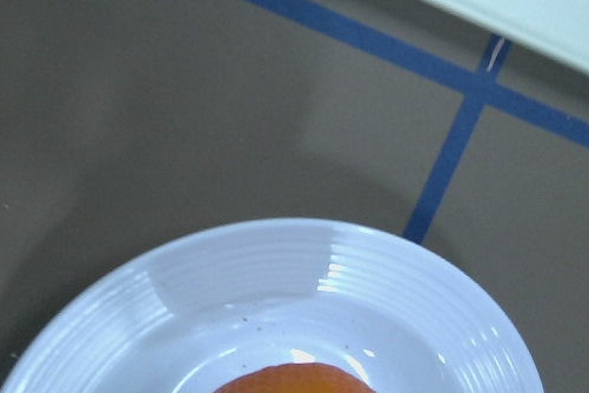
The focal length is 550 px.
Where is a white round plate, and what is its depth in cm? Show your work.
Position in the image: (227, 301)
Endpoints: (44, 330), (515, 330)
Span in pixels = 515 − 44 = 471 px
Physical span ≈ 16.8 cm
Depth = focal length × physical span ÷ span in pixels = 550 × 16.8 ÷ 471 = 19.6 cm
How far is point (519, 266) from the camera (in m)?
0.240
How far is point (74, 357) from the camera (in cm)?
18.5
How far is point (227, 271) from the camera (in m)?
0.189
